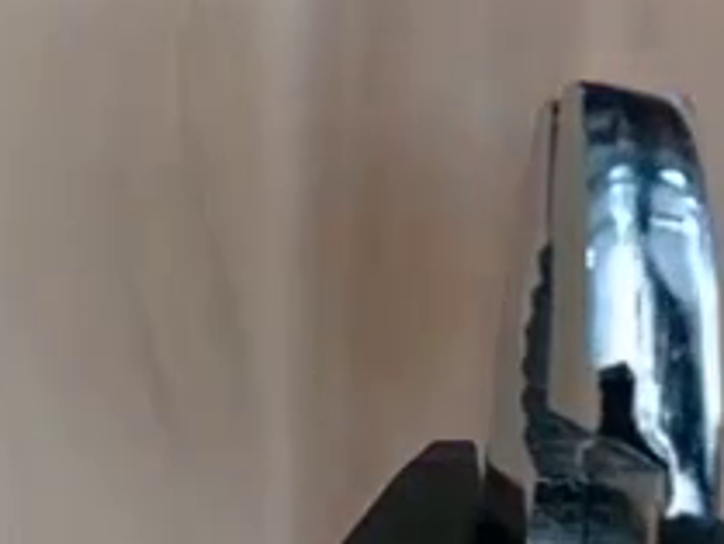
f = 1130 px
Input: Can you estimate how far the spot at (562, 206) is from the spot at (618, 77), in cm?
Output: 8.3
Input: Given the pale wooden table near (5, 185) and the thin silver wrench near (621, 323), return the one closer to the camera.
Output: thin silver wrench
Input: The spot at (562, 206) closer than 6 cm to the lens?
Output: no
